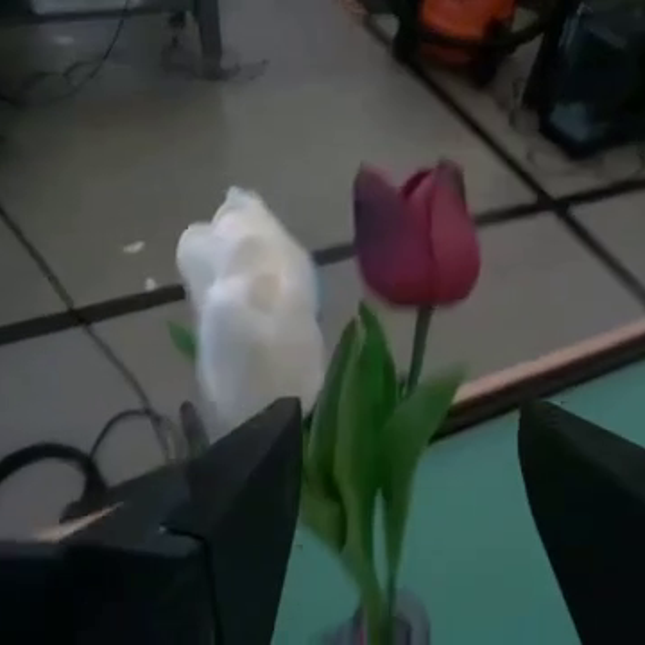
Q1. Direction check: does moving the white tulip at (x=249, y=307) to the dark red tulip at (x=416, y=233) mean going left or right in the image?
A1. Right.

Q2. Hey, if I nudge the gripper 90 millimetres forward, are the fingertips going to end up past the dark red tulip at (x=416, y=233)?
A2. Yes.

